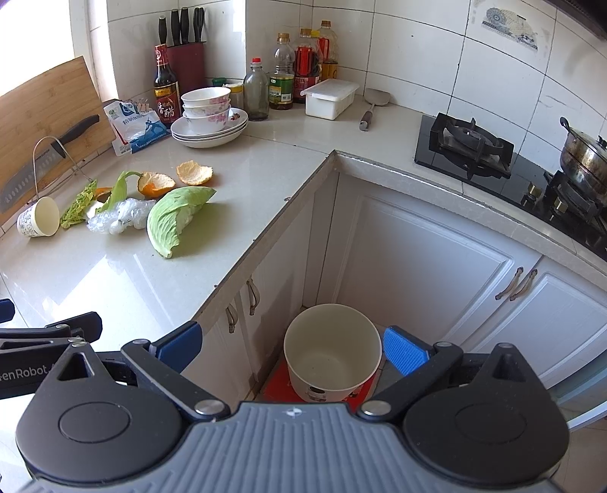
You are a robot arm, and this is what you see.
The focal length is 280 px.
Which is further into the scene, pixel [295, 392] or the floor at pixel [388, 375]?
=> the floor at pixel [388, 375]
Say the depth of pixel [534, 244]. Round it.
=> 19 inches
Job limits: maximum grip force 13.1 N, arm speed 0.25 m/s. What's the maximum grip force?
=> The maximum grip force is 13.1 N.
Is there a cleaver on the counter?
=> Yes, by the wooden board.
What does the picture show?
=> A robot gripper faces a kitchen corner with food scraps, dishes and bottles on the counter, a gas stove to the right and an open bin below.
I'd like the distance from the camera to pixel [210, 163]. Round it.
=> 21 inches
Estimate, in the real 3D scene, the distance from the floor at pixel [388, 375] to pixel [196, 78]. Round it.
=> 50 inches
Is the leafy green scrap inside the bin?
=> No, it's on the counter.
